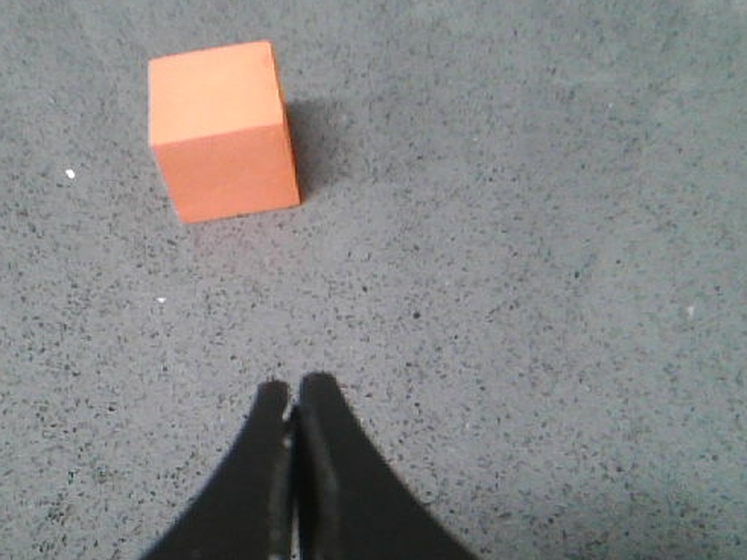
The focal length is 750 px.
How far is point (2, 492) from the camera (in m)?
0.305
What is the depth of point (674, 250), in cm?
33.6
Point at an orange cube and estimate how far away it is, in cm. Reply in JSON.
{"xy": [216, 111], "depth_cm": 34.0}
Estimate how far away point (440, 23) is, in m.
0.450
